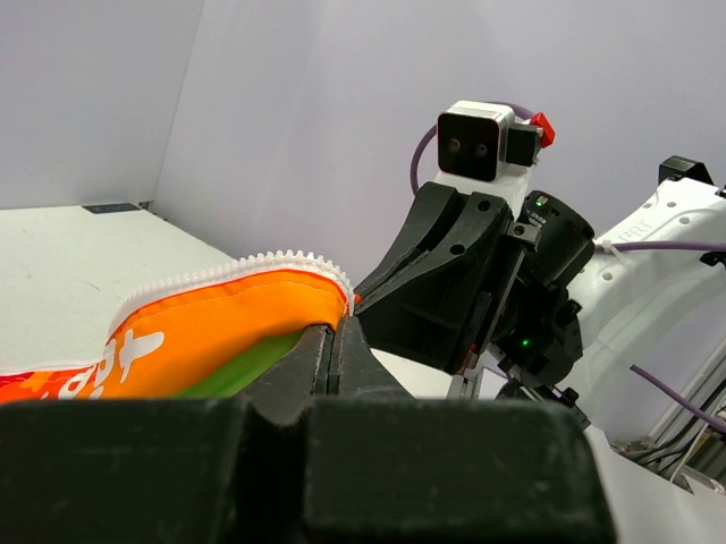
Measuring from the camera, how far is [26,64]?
594 mm

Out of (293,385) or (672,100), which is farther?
(672,100)

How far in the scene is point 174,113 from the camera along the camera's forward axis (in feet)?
2.877

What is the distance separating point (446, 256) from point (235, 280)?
11.1cm

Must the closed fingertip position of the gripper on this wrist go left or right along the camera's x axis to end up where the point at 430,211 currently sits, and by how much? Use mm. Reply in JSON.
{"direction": "right", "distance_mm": 49}

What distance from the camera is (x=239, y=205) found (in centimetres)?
87.8

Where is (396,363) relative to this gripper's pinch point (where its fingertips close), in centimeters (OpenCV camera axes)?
(7.1, 11.9, 55.0)

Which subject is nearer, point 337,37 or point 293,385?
point 293,385

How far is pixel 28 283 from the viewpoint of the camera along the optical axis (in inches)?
20.74

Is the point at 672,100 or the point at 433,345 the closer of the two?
the point at 433,345

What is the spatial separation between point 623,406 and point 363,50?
0.738 metres

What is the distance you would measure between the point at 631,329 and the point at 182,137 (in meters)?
0.835

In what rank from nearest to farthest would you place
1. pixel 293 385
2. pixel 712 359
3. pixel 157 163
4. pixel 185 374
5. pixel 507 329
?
pixel 293 385
pixel 185 374
pixel 507 329
pixel 712 359
pixel 157 163

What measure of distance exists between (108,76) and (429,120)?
1.721ft

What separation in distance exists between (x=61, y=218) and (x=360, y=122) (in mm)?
513

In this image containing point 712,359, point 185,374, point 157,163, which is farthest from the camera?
point 157,163

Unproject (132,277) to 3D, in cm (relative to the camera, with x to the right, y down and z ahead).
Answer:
(-31.6, 0.1, 63.0)

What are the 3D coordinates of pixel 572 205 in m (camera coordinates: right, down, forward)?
(0.342, -0.111, 0.695)

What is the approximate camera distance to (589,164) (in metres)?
0.674

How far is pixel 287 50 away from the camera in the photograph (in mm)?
781

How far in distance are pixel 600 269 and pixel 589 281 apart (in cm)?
1.6

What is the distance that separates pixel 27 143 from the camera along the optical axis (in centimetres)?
64.8

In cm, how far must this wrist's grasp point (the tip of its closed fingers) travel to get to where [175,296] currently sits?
6.3

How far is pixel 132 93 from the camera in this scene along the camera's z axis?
0.766 m

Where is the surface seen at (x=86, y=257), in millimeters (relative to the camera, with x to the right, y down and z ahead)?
(-382, -27, 630)

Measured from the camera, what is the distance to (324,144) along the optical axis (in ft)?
2.616

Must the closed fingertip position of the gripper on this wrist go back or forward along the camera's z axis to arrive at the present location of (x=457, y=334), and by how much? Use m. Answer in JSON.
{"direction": "forward", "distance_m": 0.088}
